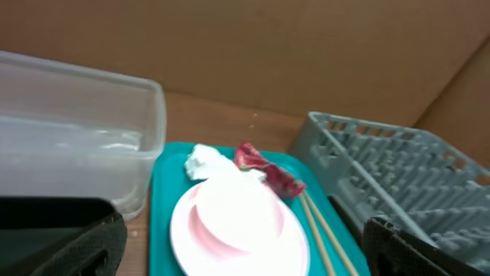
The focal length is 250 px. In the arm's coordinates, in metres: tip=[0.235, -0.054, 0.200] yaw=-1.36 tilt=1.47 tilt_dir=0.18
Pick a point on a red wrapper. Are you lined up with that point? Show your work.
Red wrapper: at (286, 186)
Going straight down, the gripper lands: below the image
Offset right in the image ≈ 0.135 m
Offset up in the image ≈ 0.246 m
Image right, in the arm's axes = (cos(yaw), sin(yaw)) = (cos(-1.36), sin(-1.36)) = (0.209, -0.978)
Image up, in the arm's axes = (-sin(yaw), cos(yaw)) = (0.978, 0.209)
Move = offset right × image right + offset up × image up = 0.135 × (0.209, -0.978) + 0.246 × (0.978, 0.209) = (0.269, -0.081) m
Goal = tip + move = (0.235, -0.054) + (0.269, -0.081) = (0.504, -0.135) m
Length of the move = √(0.269² + (-0.081)²) = 0.281 m
Lined up (within 0.02 m)? 0.281 ≥ 0.02, so no
